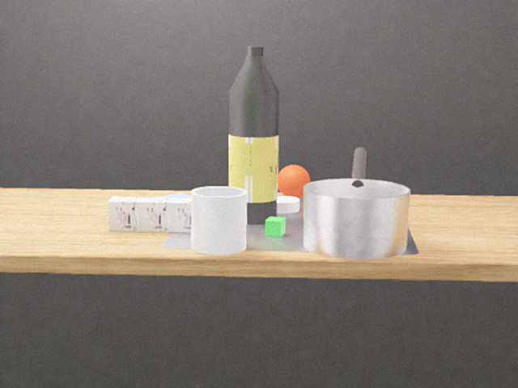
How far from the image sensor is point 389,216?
4.490 ft

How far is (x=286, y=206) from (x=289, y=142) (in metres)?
0.477

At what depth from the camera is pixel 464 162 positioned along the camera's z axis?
2.130 m

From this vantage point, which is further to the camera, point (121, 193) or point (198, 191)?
point (121, 193)

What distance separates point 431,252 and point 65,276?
1098 millimetres

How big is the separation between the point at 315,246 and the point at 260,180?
22.1 cm

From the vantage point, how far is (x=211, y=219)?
4.523 feet

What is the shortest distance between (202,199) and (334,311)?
92.1cm

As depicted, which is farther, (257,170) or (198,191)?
(257,170)

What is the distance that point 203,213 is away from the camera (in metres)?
1.382

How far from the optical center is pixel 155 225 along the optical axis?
152.7cm

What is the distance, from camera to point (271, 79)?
157.1cm

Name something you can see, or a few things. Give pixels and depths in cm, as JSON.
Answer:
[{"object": "mug", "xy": [218, 220], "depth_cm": 137.8}, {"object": "box", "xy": [150, 214], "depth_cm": 152.3}]

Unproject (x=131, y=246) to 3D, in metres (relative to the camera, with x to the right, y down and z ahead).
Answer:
(-0.203, 0.085, 1.432)

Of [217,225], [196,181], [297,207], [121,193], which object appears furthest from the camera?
[196,181]

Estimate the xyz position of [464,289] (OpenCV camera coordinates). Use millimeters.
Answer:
(503, 234, 2192)

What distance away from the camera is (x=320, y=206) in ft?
4.528

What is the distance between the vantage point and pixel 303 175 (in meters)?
1.795
